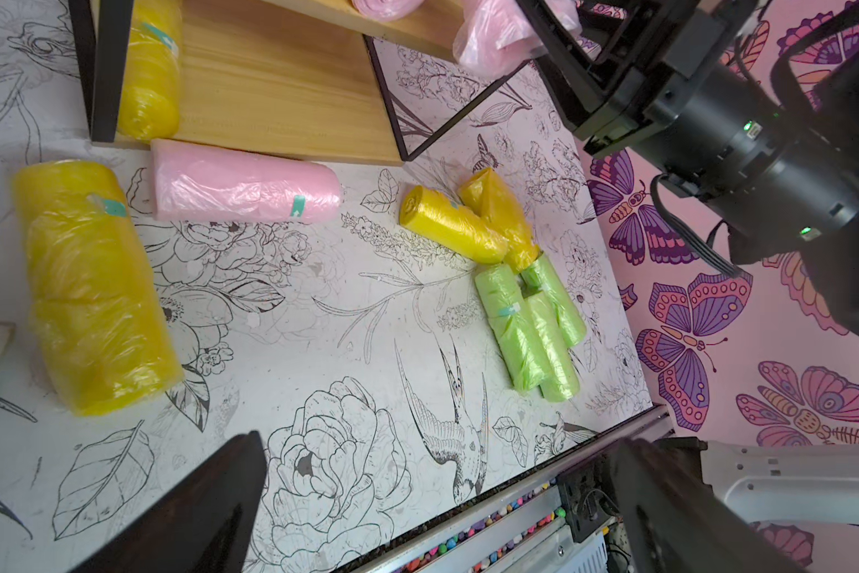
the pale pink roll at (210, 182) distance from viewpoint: 27.4cm
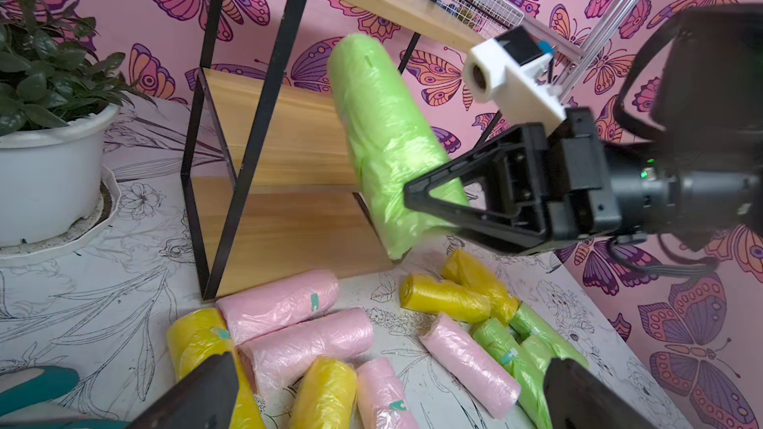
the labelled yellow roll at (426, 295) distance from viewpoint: 49.0cm
